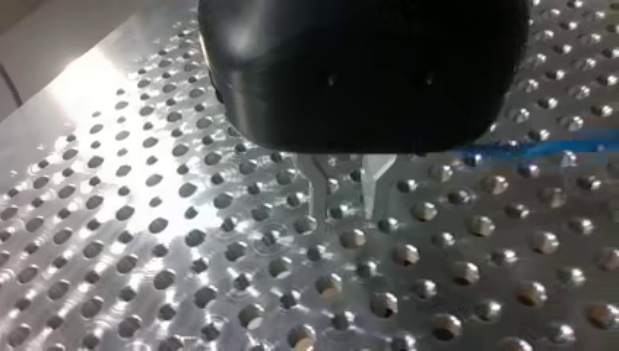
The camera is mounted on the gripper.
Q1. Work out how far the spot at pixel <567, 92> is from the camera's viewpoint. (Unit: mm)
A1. Roughly 191 millimeters

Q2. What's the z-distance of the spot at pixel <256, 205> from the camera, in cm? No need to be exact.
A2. Roughly 19 centimeters

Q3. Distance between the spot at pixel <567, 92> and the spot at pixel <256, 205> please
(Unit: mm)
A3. Roughly 141 millimeters

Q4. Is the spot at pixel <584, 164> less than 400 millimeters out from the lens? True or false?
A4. True

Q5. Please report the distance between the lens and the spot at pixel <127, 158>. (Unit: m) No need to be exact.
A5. Roughly 0.22 meters

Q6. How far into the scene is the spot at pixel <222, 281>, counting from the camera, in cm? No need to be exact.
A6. Roughly 16 centimeters

